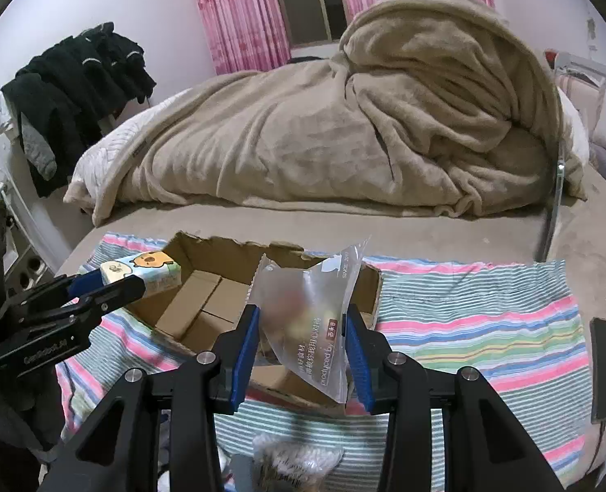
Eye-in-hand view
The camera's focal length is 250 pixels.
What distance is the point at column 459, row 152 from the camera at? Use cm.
33.0 centimetres

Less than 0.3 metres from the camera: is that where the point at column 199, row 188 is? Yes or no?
No

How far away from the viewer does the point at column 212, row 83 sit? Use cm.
55.7 centimetres

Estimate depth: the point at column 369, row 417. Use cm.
16.9 centimetres

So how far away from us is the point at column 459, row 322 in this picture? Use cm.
21.9 centimetres

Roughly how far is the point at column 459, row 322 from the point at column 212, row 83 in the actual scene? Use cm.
75.4 centimetres

